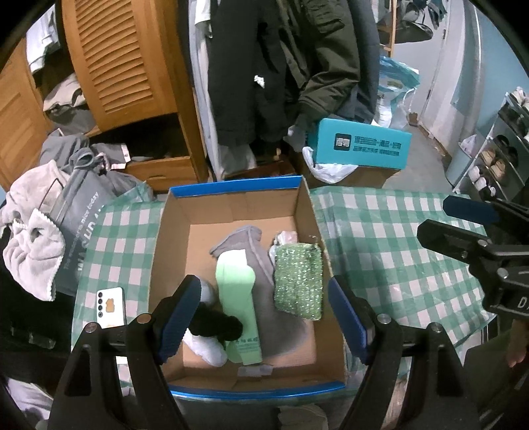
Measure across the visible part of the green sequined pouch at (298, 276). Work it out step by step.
True size: about 10.5 cm
Edges: (298, 242), (299, 317)
Size in the image = sqrt((299 - 298)^2 + (317 - 242)^2) = 75 px
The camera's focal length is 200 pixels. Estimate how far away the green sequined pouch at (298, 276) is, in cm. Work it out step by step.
Depth = focal length * true size / size in the image = 200 * 10.5 / 75 = 28.0 cm
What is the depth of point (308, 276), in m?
0.259
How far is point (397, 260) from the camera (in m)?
0.350
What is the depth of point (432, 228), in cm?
9.2
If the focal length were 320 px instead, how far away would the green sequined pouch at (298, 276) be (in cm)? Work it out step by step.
Depth = focal length * true size / size in the image = 320 * 10.5 / 75 = 44.8 cm
